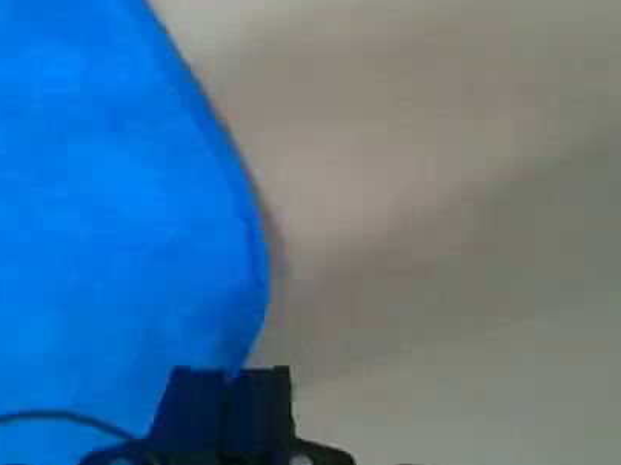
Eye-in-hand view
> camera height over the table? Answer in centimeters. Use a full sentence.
The lens's height over the table is 16 cm.
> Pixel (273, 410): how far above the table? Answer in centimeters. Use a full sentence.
Relative to the table, the height of pixel (273, 410) is 6 cm.
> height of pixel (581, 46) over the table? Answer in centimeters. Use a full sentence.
Relative to the table, the height of pixel (581, 46) is 0 cm.
